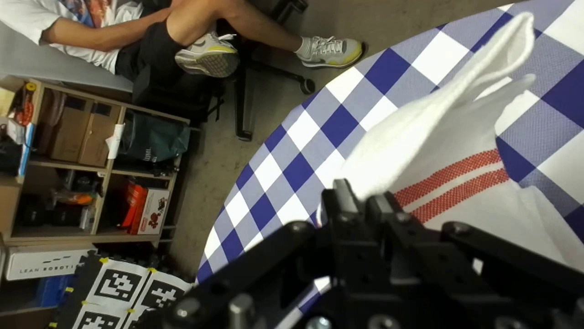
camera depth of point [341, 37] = 137 centimeters.
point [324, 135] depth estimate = 45 centimeters.
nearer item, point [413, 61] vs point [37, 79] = Point [413, 61].
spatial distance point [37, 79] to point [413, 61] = 157 centimeters.
